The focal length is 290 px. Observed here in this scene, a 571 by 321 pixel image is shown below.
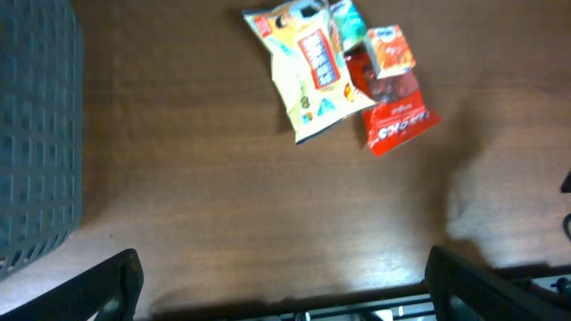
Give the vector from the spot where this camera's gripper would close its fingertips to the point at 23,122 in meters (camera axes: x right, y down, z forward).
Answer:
(-0.250, -0.071, 0.179)

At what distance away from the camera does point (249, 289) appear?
1.436 ft

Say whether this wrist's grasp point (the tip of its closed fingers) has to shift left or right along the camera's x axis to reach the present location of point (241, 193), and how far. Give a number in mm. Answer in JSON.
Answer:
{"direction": "left", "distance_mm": 68}

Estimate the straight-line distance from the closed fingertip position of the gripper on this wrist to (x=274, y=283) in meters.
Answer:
0.381

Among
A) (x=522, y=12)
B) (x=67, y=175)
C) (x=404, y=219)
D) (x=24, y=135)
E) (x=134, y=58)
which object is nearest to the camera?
(x=24, y=135)

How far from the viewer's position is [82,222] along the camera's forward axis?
412 millimetres

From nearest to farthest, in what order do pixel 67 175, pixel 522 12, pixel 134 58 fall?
pixel 67 175 < pixel 134 58 < pixel 522 12

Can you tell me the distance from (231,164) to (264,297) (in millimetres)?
209

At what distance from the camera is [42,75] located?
30.6 cm

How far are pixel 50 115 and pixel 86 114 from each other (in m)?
0.108

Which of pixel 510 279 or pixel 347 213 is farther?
pixel 510 279

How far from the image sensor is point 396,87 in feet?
1.475

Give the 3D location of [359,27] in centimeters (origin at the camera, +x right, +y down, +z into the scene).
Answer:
(11.5, -21.1, 45.4)

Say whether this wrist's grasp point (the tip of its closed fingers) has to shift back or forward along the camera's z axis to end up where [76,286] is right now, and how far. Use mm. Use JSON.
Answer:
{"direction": "back", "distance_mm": 26}

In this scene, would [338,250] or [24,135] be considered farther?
[338,250]

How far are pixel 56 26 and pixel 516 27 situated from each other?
2.398 feet

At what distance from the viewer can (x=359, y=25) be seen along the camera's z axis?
45.5cm

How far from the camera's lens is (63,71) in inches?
13.81

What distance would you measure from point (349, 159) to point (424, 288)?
0.248 metres

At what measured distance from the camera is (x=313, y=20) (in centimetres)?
41.8

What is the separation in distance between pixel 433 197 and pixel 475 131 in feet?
0.473

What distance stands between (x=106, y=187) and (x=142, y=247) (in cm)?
10.2

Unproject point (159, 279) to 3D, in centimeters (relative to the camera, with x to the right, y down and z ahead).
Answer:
(-18.6, 17.4, 42.1)

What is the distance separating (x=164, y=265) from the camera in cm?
42.3

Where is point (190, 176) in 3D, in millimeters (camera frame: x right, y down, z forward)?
(-144, 23, 436)

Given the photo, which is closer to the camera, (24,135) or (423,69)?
(24,135)

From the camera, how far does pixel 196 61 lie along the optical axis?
44.9 centimetres
